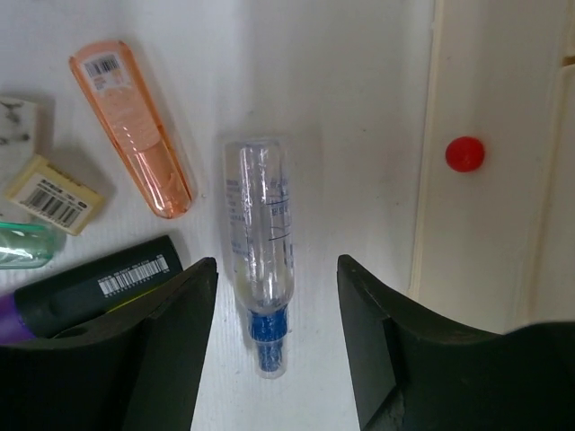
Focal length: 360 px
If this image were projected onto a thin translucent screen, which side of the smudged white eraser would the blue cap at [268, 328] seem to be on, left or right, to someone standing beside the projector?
right
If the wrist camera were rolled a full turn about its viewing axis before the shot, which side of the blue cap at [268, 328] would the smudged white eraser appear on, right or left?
left
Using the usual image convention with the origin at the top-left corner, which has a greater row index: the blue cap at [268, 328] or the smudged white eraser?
the blue cap
